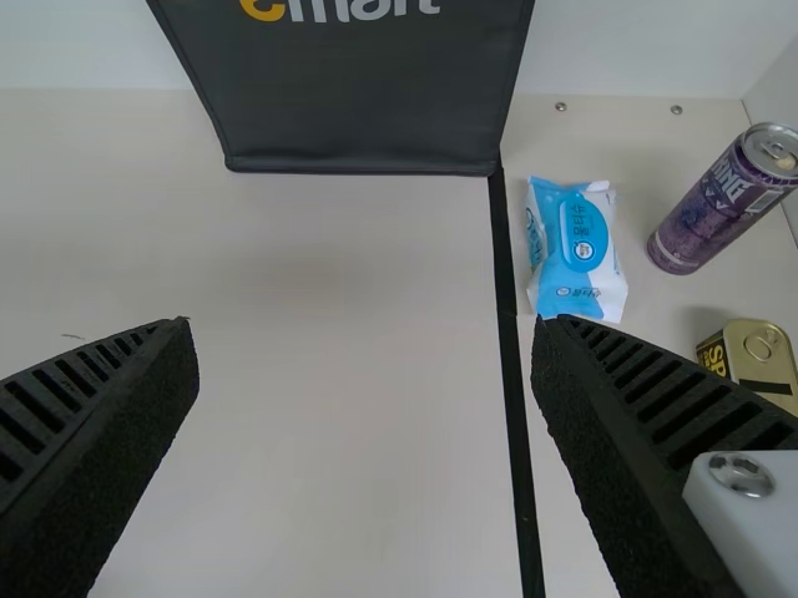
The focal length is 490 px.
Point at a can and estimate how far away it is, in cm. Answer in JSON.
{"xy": [754, 173], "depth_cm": 36.3}
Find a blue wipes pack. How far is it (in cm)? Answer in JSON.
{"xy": [577, 274], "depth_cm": 43.5}
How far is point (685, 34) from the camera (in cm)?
53.2
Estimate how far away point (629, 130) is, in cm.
57.8
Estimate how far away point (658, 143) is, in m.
0.57
